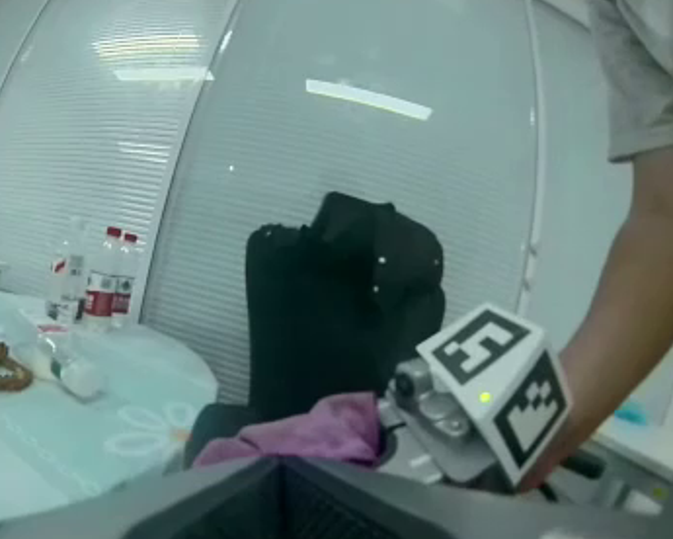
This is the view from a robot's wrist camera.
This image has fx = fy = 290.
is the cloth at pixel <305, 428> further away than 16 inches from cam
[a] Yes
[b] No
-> b
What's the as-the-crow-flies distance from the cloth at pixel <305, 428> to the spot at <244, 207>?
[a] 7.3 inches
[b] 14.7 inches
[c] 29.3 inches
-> c
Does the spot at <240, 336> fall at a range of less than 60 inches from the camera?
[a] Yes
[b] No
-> a
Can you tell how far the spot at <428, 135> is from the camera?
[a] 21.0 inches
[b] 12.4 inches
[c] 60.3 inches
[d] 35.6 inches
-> d
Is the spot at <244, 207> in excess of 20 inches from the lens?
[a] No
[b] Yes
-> b
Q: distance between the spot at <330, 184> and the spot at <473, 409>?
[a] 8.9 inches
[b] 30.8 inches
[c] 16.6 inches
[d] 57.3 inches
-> b
